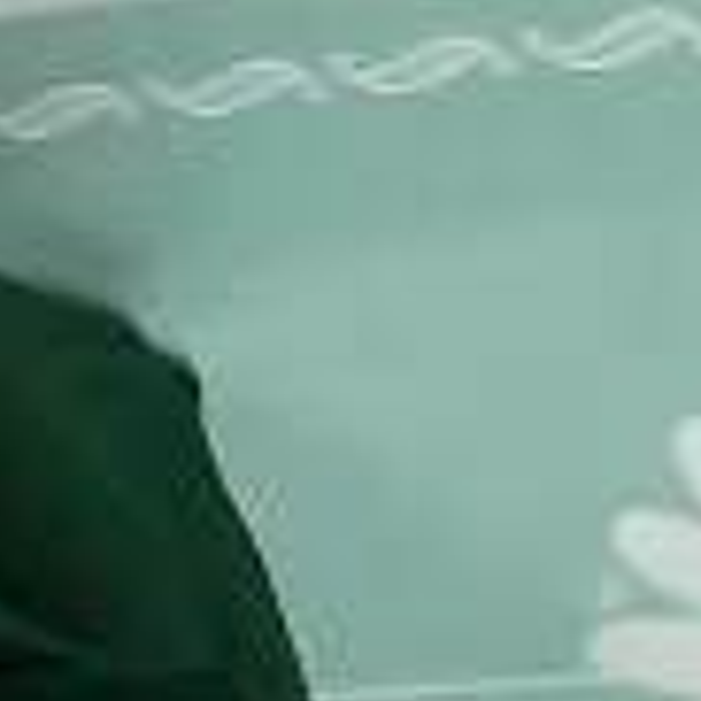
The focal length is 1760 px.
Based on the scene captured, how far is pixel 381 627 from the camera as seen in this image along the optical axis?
1.115 ft

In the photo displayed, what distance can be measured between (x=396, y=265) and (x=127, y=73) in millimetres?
65

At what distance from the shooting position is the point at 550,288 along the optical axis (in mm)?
336

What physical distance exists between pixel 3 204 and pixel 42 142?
0.014 m

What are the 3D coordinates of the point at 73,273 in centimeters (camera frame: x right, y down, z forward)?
(-5.5, -1.5, 34.7)

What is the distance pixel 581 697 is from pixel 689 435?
0.176ft

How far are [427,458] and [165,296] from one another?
0.197ft

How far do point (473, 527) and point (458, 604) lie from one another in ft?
0.050

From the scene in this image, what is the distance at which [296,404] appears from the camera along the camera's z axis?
34.2 centimetres

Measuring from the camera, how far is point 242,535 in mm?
337

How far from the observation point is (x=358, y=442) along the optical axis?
1.116 feet

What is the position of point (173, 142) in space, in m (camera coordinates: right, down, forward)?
(-0.035, -0.040, 0.345)

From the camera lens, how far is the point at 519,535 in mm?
336

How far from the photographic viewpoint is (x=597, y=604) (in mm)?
335

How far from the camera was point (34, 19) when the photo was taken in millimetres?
348

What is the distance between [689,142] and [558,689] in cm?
10.5

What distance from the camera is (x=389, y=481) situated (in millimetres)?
340

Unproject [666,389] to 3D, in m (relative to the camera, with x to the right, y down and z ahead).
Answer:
(0.059, 0.007, 0.333)
